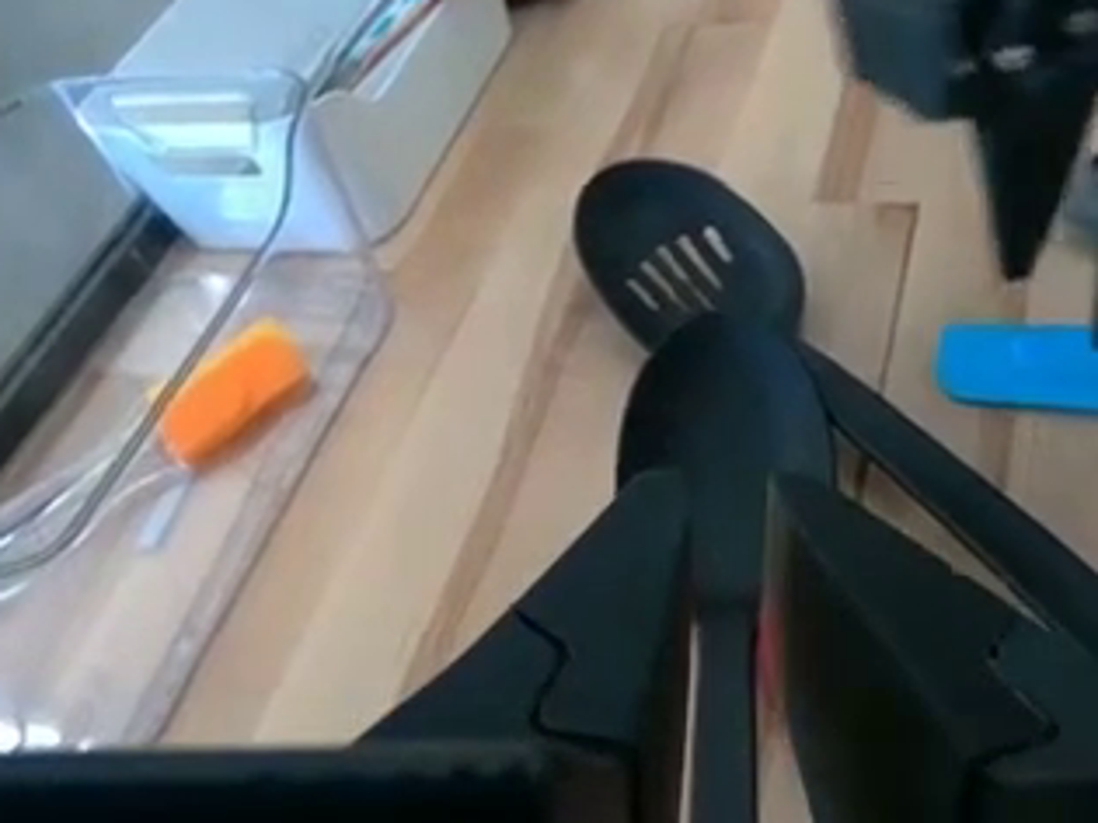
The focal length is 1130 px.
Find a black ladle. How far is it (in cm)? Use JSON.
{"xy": [719, 395], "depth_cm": 36.6}
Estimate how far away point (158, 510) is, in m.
0.436
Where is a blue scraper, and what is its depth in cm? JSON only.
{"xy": [1033, 367], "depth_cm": 36.7}
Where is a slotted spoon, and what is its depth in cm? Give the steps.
Pixel: (688, 256)
Edges: (578, 261), (786, 241)
Size in pixels = √((786 - 578)² + (261 - 241)²) = 209 px
Real size ≈ 7.9 cm
Depth = focal length · real size / size in pixels = 1130 · 7.9 / 209 = 42.7 cm
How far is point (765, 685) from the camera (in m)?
0.324
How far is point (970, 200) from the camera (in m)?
0.433
